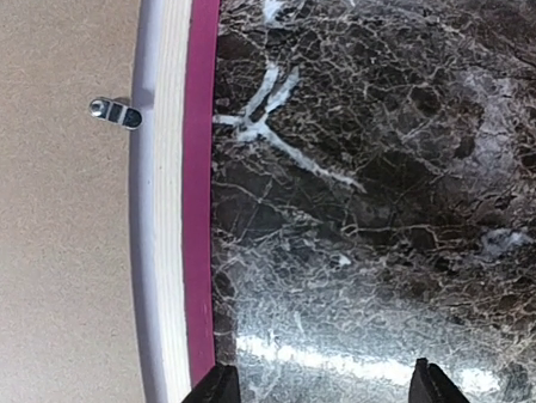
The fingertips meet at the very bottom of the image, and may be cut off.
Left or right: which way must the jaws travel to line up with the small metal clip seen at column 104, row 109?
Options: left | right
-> left
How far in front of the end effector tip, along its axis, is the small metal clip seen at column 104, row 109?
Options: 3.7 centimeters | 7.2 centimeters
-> 7.2 centimeters
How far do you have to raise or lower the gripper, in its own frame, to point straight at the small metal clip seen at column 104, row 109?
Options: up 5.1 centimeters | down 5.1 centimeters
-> up 5.1 centimeters
